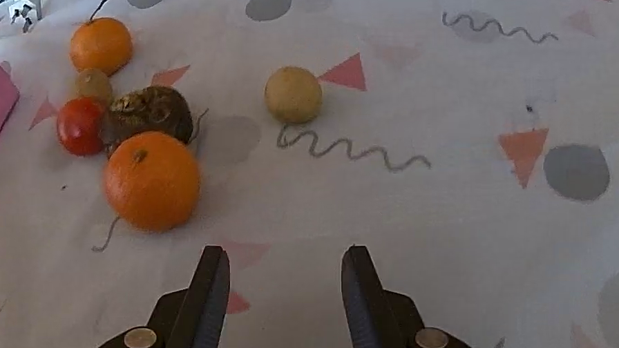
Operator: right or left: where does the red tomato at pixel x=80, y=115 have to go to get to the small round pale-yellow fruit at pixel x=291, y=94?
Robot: right
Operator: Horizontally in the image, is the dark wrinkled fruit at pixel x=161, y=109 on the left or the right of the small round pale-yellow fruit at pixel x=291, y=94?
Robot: left
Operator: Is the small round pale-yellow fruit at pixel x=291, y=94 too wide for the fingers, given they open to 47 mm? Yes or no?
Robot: no
